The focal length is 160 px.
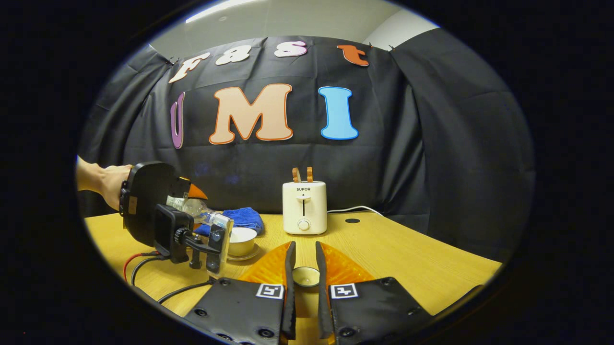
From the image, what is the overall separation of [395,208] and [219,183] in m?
0.87

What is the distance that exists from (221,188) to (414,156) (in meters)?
0.94

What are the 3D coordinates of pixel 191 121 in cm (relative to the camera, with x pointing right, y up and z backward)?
(-59.6, 32.1, -57.3)

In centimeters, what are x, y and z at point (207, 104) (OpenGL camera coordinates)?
(-51.0, 42.2, -57.5)

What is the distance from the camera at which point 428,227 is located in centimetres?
52.6

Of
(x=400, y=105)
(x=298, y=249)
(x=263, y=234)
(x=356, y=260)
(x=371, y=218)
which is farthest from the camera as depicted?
(x=400, y=105)

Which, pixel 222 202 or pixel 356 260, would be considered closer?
pixel 356 260

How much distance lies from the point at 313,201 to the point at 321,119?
0.43 metres

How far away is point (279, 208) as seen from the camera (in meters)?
0.68

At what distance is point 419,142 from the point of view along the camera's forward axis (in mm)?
582

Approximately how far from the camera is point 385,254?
262 millimetres

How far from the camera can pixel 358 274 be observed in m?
0.08

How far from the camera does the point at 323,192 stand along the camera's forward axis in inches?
16.56

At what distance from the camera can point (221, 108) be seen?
58.1 cm

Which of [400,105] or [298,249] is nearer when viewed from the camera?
[298,249]

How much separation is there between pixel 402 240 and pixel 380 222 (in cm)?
17.9

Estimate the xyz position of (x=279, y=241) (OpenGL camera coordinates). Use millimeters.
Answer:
(-76, -203, -382)

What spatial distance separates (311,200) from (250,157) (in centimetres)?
37.6

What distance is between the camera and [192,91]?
21.98 inches

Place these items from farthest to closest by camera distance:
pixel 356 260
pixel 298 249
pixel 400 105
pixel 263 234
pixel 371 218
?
pixel 400 105 → pixel 371 218 → pixel 263 234 → pixel 298 249 → pixel 356 260

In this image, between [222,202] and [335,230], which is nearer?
[335,230]

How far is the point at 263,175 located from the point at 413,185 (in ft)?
2.32

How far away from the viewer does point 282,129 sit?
624 mm
